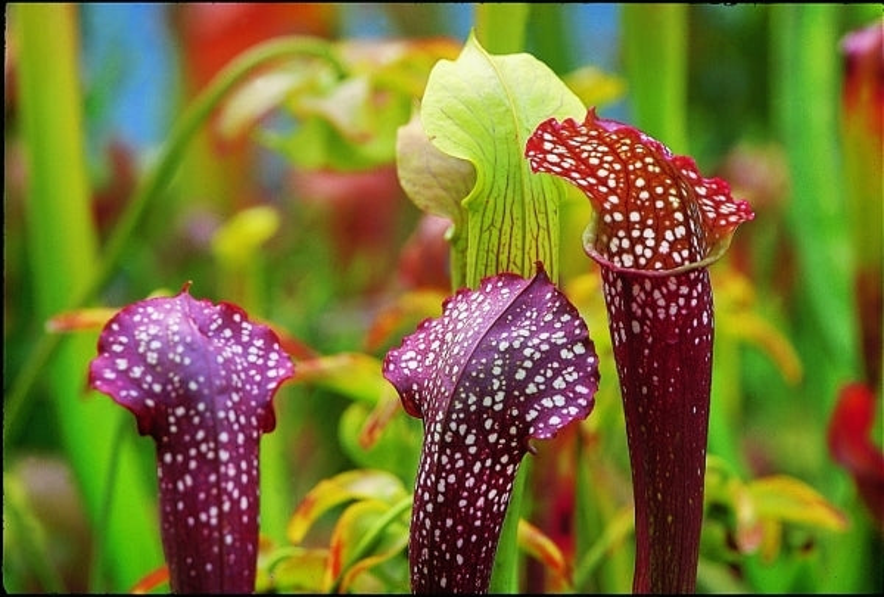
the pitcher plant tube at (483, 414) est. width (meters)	0.044
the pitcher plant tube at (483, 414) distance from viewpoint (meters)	0.462
